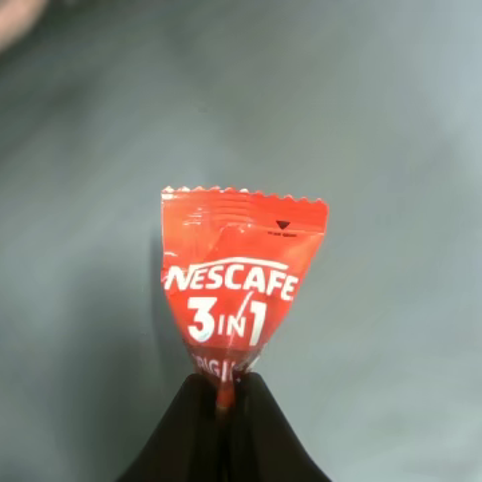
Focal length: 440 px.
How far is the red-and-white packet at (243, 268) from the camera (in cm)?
8.7
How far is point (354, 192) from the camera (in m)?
0.139
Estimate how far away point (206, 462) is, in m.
0.071
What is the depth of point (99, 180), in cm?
11.4
